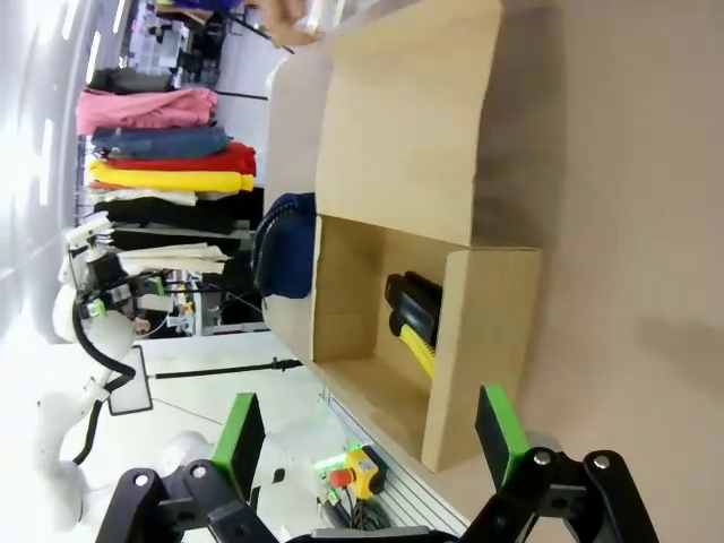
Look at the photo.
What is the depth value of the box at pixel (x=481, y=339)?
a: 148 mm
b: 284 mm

b: 284 mm

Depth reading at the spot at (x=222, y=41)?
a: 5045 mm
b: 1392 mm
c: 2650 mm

a: 5045 mm

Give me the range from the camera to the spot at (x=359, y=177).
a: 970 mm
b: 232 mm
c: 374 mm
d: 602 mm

c: 374 mm

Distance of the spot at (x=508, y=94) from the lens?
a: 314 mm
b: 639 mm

a: 314 mm

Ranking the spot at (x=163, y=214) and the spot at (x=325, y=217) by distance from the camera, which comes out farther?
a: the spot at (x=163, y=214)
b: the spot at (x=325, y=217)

a: the spot at (x=163, y=214)

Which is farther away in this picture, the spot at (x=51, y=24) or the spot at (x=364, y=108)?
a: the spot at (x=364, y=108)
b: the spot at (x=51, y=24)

b: the spot at (x=51, y=24)

